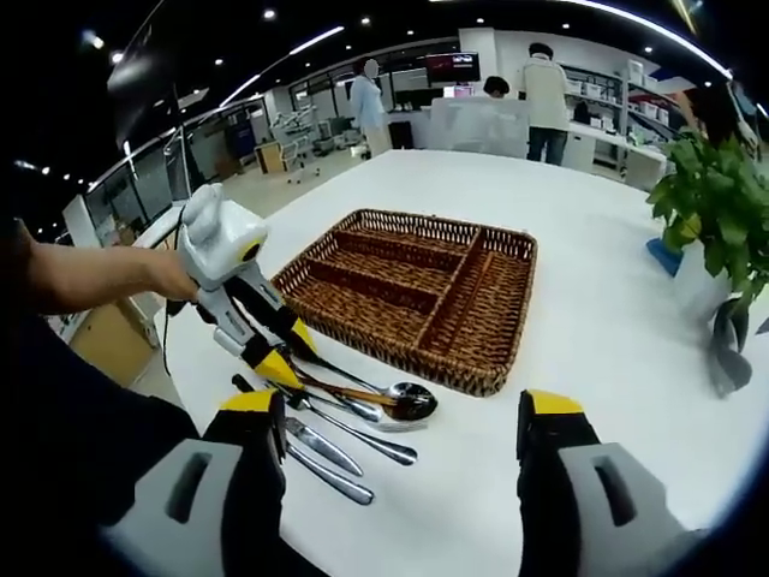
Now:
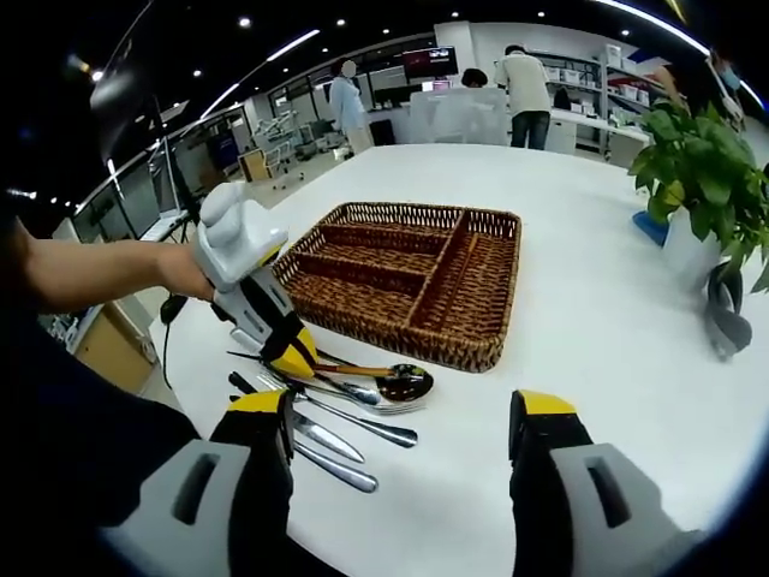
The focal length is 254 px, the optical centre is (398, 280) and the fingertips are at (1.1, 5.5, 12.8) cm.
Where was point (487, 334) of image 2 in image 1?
[494, 359]
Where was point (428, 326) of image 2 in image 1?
[436, 346]
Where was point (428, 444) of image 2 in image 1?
[428, 462]
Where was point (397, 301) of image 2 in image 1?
[406, 317]
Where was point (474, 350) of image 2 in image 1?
[480, 377]
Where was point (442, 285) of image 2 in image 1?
[454, 304]
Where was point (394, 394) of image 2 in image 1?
[397, 413]
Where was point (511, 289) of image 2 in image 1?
[522, 315]
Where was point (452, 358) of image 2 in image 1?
[458, 382]
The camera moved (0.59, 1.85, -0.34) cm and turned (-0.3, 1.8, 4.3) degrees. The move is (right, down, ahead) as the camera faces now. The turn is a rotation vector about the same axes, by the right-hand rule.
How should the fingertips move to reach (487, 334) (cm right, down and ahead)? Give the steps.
In image 1: (494, 359)
Lens distortion: too large to triangulate
Depth ≈ 27.3 cm
Right of the camera ≈ 10.2 cm
Down from the camera ≈ 6.2 cm
From the fingertips = (right, down, depth) − fingertips = (10.2, 6.2, 27.3) − (1.1, 5.5, 12.8) = (9.1, 0.7, 14.5) cm
If I closed now, would that point be between the fingertips? no
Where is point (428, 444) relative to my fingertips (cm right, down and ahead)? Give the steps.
In image 1: (428, 462)
Lens distortion: too large to triangulate
Depth ≈ 20.1 cm
Right of the camera ≈ 2.8 cm
Down from the camera ≈ 15.4 cm
From the fingertips = (right, down, depth) − fingertips = (2.8, 15.4, 20.1) − (1.1, 5.5, 12.8) = (1.7, 9.9, 7.3) cm
If I closed now, would that point be between the fingertips? no
